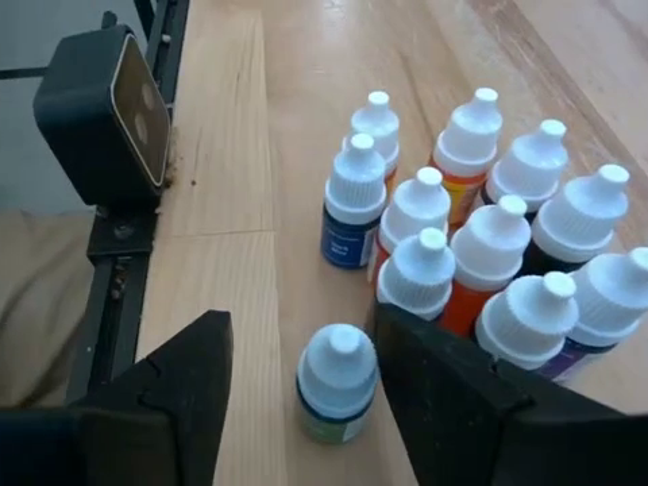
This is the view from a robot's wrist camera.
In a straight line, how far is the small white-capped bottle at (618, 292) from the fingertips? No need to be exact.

I estimate 7 cm.

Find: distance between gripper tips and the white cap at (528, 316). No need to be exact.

About 5 cm from the white cap at (528, 316).

